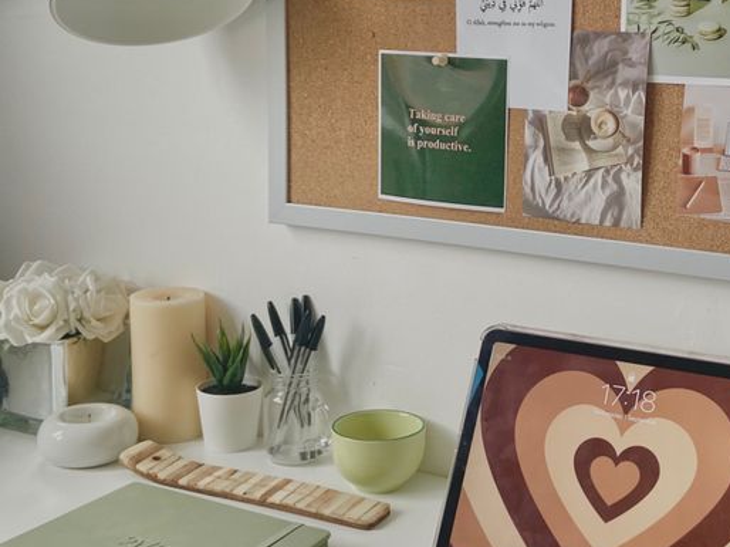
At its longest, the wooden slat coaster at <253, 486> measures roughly 8 in.
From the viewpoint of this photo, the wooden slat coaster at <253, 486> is 43 in away.
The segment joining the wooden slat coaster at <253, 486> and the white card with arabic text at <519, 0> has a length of 17 in.
